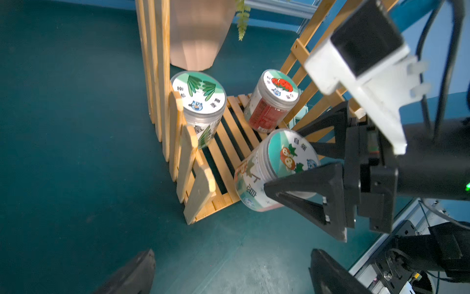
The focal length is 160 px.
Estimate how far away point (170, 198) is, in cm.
26.2
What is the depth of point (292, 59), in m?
0.335
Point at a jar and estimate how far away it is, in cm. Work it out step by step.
Location: (275, 96)
Edge pixels: (252, 92), (288, 112)
Apparent span = √((288 - 252)² + (112 - 92)²) = 41 px
Physical span ≈ 7.5 cm
Distance from the camera = focal length · physical span / apparent span = 160 · 7.5 / 41 = 29.3 cm
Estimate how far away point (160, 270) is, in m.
0.221
